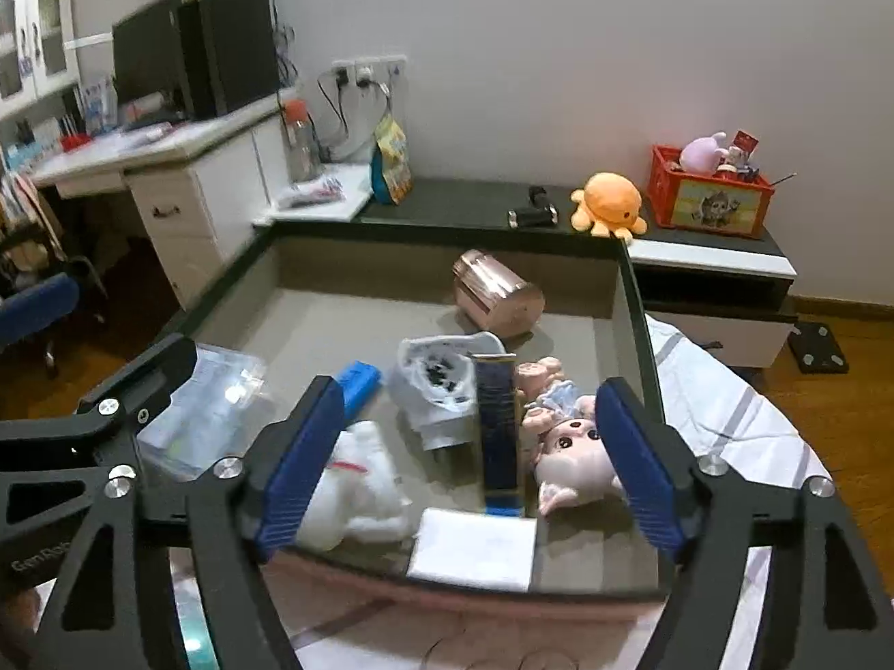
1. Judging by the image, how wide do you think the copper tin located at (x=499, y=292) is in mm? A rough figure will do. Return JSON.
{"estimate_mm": 43}
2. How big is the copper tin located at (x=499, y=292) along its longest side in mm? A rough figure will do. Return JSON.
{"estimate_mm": 66}
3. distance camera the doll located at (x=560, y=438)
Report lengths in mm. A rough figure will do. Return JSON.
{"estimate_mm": 178}
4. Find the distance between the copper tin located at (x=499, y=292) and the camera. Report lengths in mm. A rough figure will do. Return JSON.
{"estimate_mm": 254}
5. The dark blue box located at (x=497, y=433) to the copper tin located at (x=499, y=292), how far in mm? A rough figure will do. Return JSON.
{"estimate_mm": 96}
